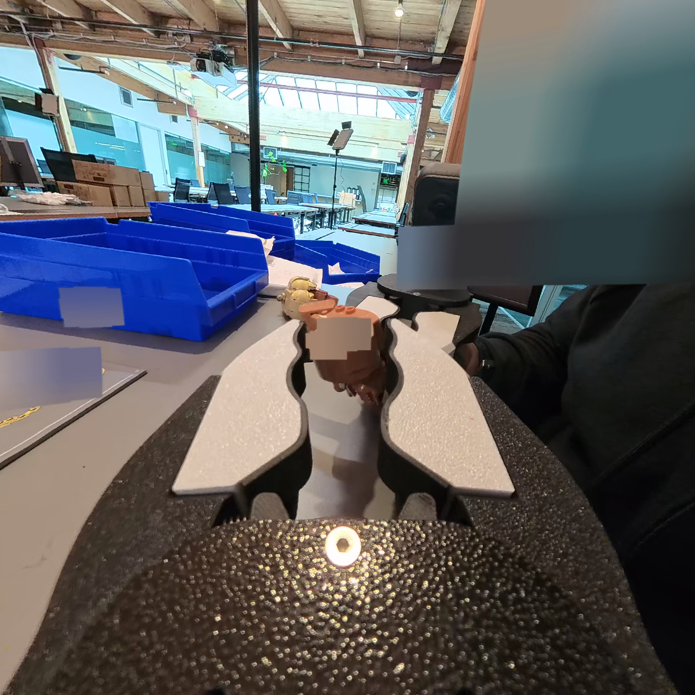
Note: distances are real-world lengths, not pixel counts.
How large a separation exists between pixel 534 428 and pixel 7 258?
606 mm

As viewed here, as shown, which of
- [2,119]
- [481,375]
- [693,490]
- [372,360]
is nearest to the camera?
[372,360]

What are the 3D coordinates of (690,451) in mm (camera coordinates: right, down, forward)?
(189, 57, 161)

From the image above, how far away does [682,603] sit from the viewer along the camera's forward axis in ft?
0.479

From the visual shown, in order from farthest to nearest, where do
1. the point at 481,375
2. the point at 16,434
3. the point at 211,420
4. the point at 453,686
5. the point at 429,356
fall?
the point at 481,375, the point at 16,434, the point at 429,356, the point at 211,420, the point at 453,686

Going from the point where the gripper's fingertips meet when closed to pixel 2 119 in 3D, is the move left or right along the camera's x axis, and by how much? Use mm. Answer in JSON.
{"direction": "left", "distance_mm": 5415}

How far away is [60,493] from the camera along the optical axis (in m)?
0.177

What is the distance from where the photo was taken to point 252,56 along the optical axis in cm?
123.8

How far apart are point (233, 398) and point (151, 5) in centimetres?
755.5

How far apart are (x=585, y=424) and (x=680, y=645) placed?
125mm

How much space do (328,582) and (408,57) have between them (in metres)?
6.713

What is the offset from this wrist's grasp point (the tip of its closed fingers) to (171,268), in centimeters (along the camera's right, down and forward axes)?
(-18.5, -7.3, 16.5)

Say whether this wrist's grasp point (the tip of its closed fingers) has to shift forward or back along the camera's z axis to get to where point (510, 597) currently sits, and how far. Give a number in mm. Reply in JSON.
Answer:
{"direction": "back", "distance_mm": 99}

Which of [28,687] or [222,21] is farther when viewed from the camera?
[222,21]

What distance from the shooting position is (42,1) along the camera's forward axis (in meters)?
4.187

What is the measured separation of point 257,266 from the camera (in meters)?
0.506

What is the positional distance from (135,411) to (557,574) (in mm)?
290

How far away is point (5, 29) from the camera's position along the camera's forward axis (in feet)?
15.460

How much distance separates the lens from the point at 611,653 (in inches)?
1.63

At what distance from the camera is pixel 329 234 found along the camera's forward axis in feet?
8.118

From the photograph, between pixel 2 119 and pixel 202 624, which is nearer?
pixel 202 624

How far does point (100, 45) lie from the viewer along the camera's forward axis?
15.979ft

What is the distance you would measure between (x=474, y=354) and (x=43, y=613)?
31.5cm

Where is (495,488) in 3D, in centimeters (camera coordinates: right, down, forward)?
(3.1, 3.0, 6.2)

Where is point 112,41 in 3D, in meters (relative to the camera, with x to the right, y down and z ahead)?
(-3.874, -5.049, 4.805)

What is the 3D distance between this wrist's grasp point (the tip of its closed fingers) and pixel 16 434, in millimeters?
253

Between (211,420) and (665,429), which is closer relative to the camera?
(211,420)
